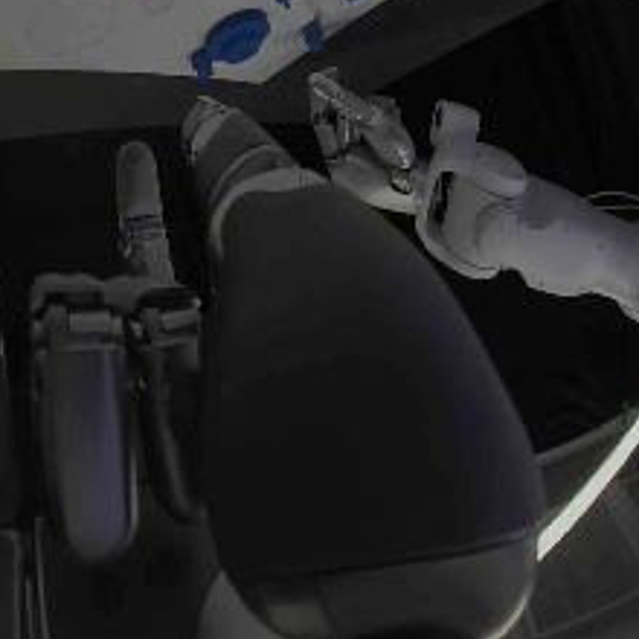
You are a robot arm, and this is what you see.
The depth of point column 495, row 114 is 108.4 cm.
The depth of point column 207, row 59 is 31.0 cm.
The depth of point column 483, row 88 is 106.4 cm.
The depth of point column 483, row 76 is 105.3 cm.
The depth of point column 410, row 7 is 42.2 cm.
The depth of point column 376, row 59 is 58.8 cm.
